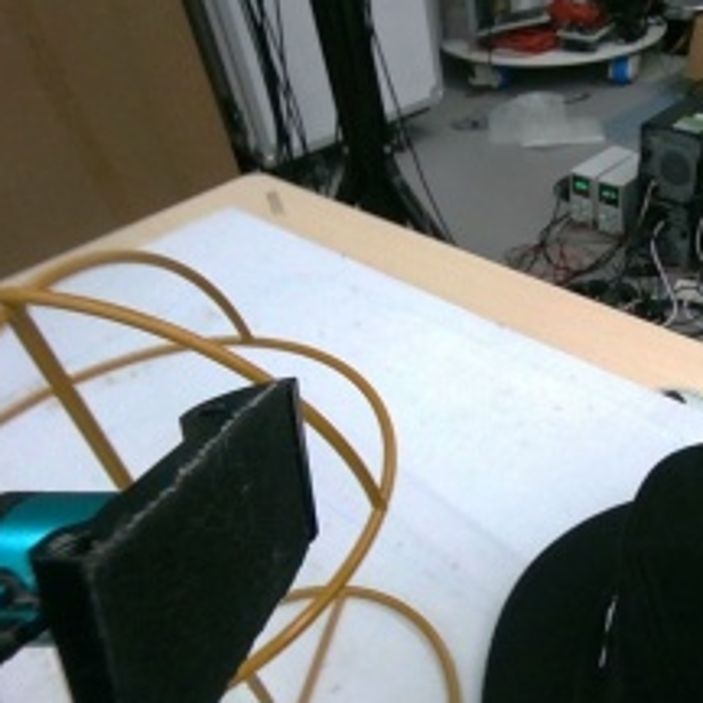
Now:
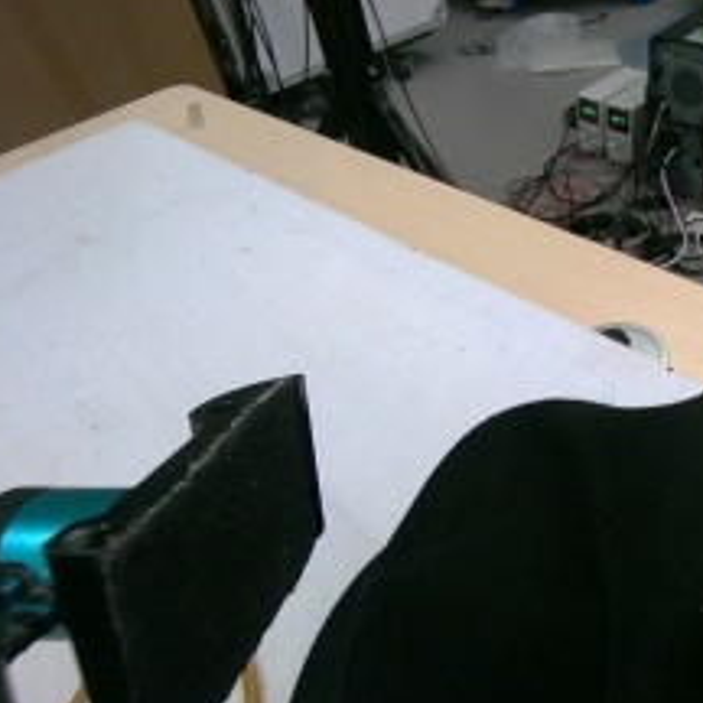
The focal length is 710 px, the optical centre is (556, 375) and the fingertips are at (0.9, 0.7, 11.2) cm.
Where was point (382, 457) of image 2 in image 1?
[510, 492]
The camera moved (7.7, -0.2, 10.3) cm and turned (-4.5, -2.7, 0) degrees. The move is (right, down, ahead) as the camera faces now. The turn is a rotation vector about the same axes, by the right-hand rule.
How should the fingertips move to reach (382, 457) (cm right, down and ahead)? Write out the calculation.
Match in image 1: (510, 492)
Lens distortion: small
With the camera's turn undone = (510, 492) rotated by (4.5, 2.7, 0) degrees = (544, 435)
Shift in x = 544 − 382 = 162 px
Pixels from centre = 544 − 556 = -12 px
Depth = (focal length × move right − pixels from centre × move ahead) / shift = (710 × 7.7 − (-12) × 10.3) / 162 = (5467 − (-123.6)) / 162 = 5590.6 / 162 = 34.5 cm
Right of the camera = (x − centre x) × depth / focal length = (382 − 556) × 34.5 / 710 = -8.5 cm
Down from the camera = (y − centre y) × depth / focal length = (457 − 375) × 34.5 / 710 = 4.0 cm
From the fingertips = (right, down, depth) − fingertips = (-8.5, 4.0, 34.5) − (0.9, 0.7, 11.2) = (-9.4, 3.3, 23.3) cm
Would the fingertips close on that exact spot? no
